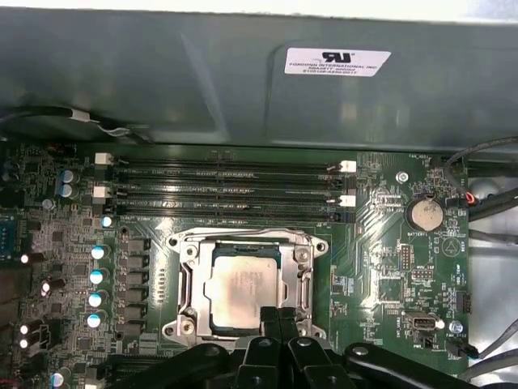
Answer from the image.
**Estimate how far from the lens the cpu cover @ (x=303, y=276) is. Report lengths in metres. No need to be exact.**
Roughly 0.20 m.

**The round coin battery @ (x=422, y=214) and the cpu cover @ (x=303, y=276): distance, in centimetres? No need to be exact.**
About 8 cm.

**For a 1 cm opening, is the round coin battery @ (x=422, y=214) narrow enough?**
No

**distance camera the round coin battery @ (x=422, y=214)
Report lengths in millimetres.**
200 mm from the camera.

